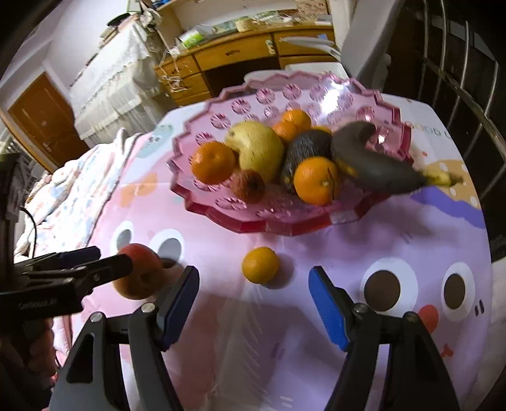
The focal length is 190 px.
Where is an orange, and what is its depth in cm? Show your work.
Location: (317, 181)
Edges: (316, 156), (316, 205)
Span in the image = 205 - 156 = 49 px
True span: about 3.9 cm
Depth = focal length * true span / span in the image = 190 * 3.9 / 49 = 15.1 cm
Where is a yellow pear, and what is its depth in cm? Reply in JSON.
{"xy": [261, 149], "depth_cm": 17.7}
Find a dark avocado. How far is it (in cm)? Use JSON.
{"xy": [311, 143], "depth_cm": 17.0}
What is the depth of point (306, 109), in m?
0.26
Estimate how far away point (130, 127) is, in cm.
131.4
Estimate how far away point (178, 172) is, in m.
0.19
